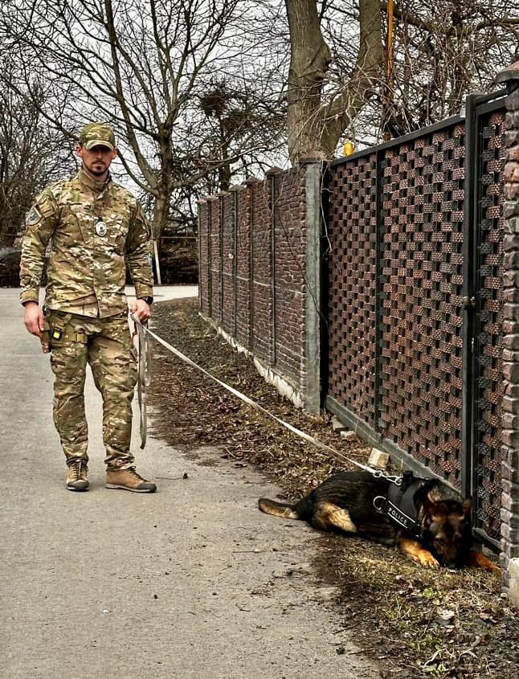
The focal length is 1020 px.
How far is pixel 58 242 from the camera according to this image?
6.54 metres

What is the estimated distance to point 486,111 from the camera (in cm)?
486

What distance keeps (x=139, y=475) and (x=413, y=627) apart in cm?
306

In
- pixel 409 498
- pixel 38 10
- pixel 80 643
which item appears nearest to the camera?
pixel 80 643

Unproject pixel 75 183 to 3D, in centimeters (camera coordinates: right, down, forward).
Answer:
(-117, -100, 652)

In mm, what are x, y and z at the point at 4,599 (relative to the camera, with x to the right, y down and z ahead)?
(-1119, 1142, 4473)

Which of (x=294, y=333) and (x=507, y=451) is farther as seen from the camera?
(x=294, y=333)

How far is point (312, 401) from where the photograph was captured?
360 inches

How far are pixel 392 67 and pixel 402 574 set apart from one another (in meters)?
7.41

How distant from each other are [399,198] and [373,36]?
771 centimetres

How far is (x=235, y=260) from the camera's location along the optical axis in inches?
568

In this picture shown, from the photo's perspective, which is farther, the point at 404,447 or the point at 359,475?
the point at 404,447

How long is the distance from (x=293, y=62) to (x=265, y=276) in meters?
4.75

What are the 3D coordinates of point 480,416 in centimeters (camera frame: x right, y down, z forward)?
(109, 38, 505)

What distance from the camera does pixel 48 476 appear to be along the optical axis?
691 cm

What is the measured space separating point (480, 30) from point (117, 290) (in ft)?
22.5

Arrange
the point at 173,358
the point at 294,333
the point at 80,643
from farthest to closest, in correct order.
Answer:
the point at 173,358, the point at 294,333, the point at 80,643

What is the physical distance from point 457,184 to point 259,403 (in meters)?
4.84

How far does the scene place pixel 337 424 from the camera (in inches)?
339

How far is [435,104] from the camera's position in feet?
33.9

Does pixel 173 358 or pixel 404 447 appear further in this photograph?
pixel 173 358

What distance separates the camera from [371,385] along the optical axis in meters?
7.56

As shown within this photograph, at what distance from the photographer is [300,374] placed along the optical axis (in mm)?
9336
